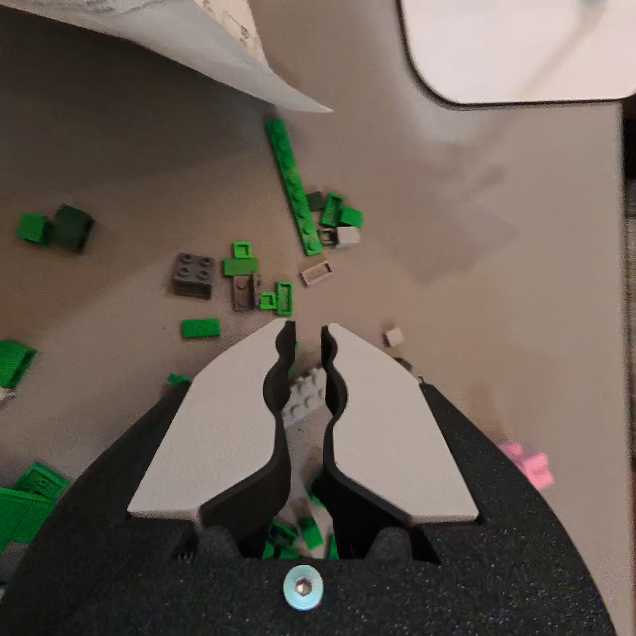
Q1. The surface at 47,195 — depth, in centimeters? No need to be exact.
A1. Roughly 14 cm from the viewpoint.

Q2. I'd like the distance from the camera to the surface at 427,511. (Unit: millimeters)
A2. I'd say 61 mm.

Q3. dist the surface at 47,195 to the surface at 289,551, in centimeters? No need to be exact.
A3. They're about 19 cm apart.

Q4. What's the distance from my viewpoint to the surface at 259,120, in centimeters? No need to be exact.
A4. Depth: 17 cm.

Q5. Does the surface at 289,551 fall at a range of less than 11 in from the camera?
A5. yes

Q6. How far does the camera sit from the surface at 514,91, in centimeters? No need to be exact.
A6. The depth is 21 cm.

